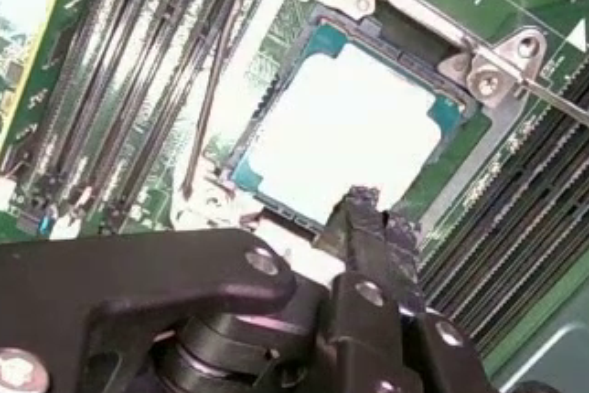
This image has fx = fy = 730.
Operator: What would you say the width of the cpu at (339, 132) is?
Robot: 4.3 cm
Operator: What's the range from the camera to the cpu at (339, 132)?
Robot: 19.7 cm
